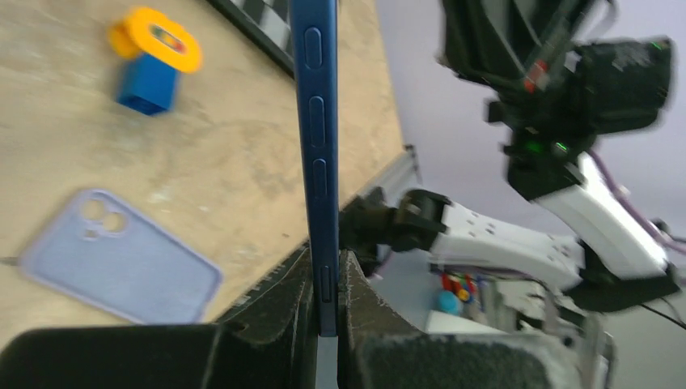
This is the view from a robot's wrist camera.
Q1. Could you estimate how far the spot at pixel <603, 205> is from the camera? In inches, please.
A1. 14.1

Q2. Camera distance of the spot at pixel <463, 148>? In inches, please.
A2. 29.8

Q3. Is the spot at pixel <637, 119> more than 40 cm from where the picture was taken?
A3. Nope

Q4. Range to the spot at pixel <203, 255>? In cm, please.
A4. 35.1

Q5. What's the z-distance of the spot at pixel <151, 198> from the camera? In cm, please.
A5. 30.9

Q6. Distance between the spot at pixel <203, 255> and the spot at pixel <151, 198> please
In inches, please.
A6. 3.1

